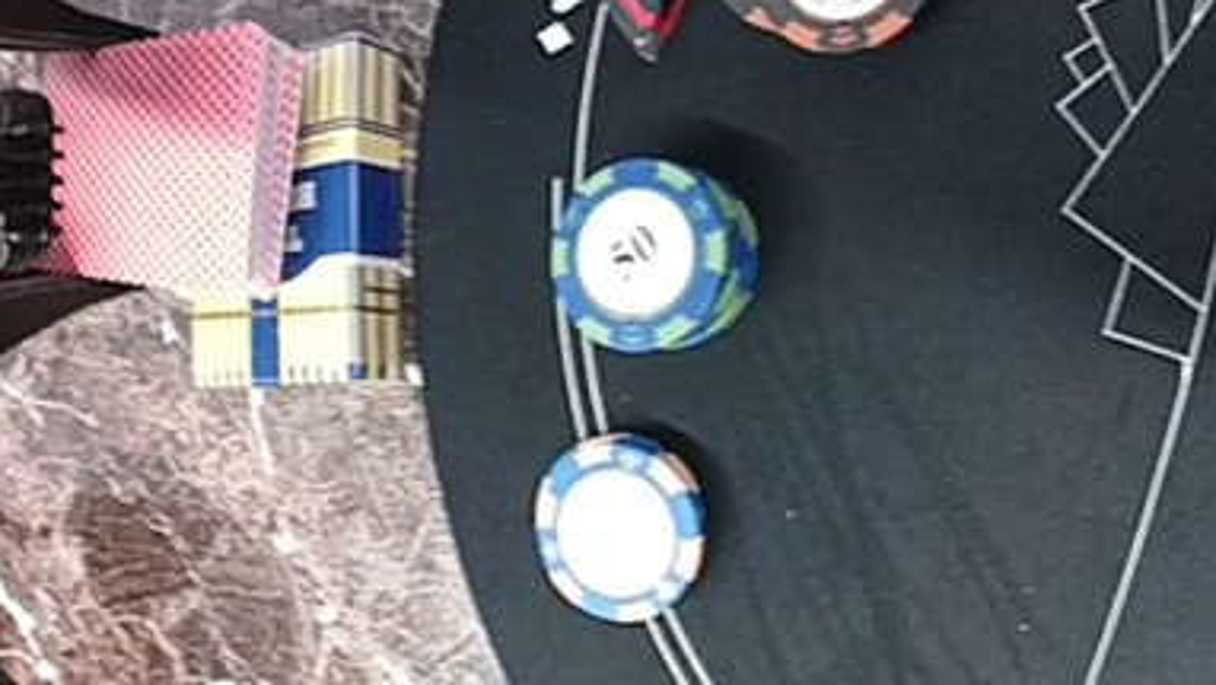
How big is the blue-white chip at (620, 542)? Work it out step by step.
Actual size: about 4.2 cm
Endpoints: (620, 434), (620, 622)
Size in pixels = 622 - 434 = 188 px
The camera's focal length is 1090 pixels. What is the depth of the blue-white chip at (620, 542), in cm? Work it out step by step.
Distance from the camera = focal length * actual size / size in pixels = 1090 * 4.2 / 188 = 24.4 cm
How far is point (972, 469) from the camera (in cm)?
21.3
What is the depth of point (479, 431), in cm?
26.5
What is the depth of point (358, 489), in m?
0.28
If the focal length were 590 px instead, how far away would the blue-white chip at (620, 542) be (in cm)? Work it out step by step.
Distance from the camera = focal length * actual size / size in pixels = 590 * 4.2 / 188 = 13.2 cm
